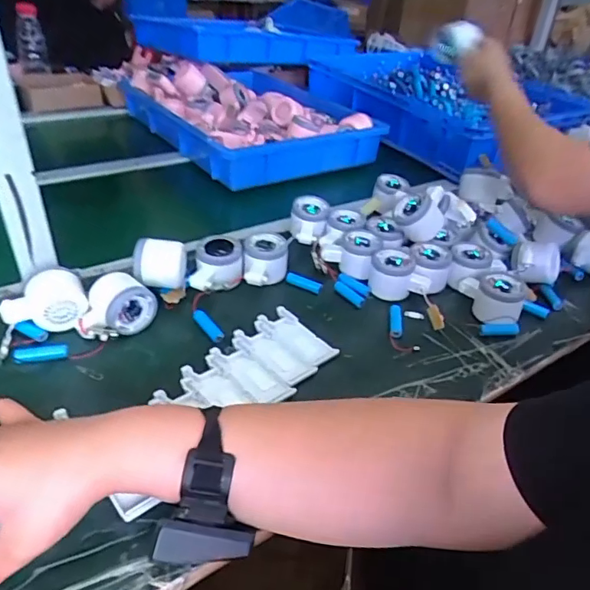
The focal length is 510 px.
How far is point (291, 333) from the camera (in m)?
0.588
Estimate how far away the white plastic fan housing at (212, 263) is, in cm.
66.2
